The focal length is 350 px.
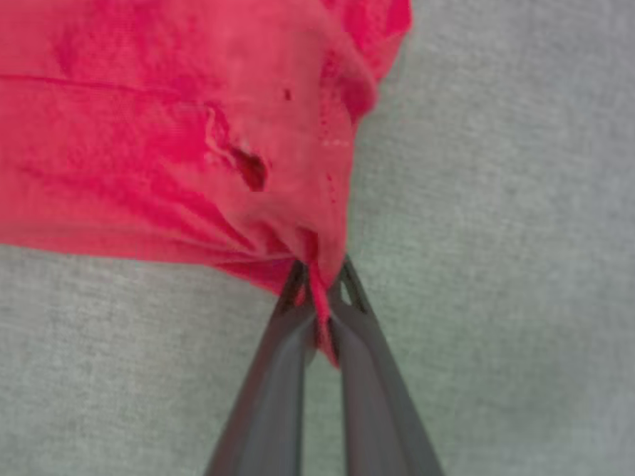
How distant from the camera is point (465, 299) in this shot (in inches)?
4.45

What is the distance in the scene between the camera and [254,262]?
0.332 feet

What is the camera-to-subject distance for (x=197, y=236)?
3.71 inches

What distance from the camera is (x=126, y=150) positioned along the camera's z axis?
0.304ft

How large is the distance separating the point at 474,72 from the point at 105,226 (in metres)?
0.115

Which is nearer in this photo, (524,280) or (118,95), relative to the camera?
(118,95)

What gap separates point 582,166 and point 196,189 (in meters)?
0.122

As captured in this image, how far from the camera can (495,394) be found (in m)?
0.119

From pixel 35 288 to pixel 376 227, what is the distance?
0.100 meters

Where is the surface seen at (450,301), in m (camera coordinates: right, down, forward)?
(0.043, 0.020, 0.112)

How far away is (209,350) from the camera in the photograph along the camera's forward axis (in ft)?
0.344

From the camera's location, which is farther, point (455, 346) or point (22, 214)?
point (455, 346)

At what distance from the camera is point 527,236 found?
0.372 feet

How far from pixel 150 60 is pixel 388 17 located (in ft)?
0.217

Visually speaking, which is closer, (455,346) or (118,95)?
(118,95)

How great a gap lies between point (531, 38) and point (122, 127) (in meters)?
0.125

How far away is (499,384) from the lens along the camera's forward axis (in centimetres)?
11.9

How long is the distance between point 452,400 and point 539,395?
33 mm

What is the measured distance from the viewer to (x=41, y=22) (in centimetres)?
8.7

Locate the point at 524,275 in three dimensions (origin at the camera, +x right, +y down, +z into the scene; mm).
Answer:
(68, 12, 115)

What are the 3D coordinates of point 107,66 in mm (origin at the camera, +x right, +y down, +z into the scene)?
(-56, -45, 91)
